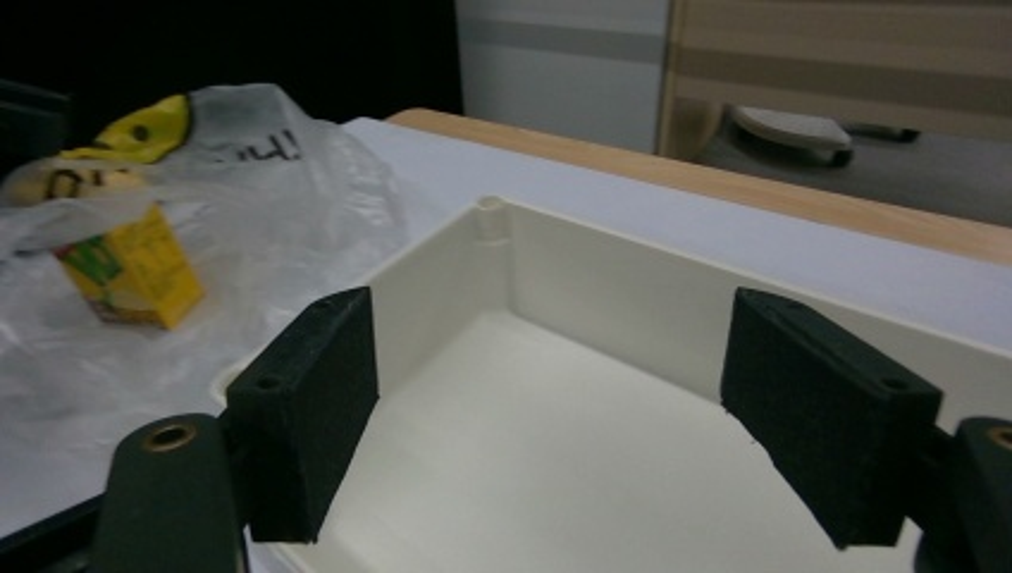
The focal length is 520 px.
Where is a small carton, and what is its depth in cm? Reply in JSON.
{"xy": [132, 273], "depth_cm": 34.2}
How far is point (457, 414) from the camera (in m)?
0.289
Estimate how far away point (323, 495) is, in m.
0.075
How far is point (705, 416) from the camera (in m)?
0.276
